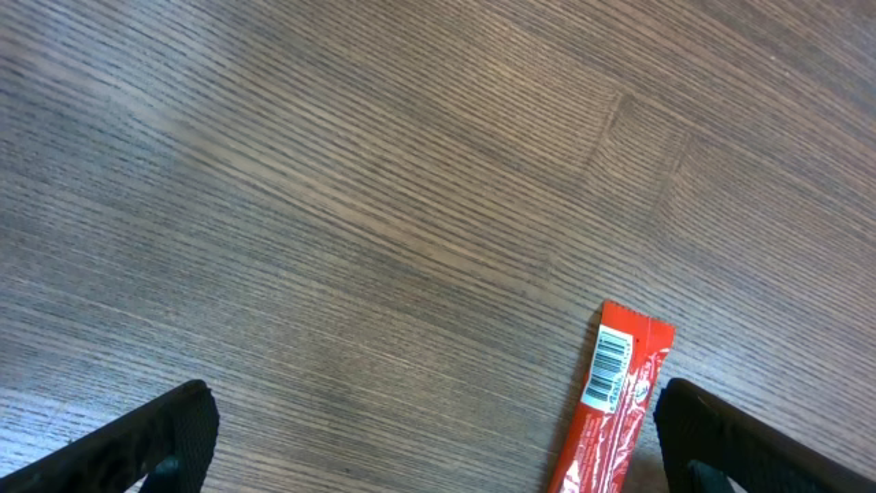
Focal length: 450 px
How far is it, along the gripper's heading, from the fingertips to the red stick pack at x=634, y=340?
Around 3.0 in forward.
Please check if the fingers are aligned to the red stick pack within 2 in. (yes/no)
No.
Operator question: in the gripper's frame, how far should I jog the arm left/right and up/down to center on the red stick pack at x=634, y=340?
It's 3.2 in right and 1.7 in down in the gripper's frame.
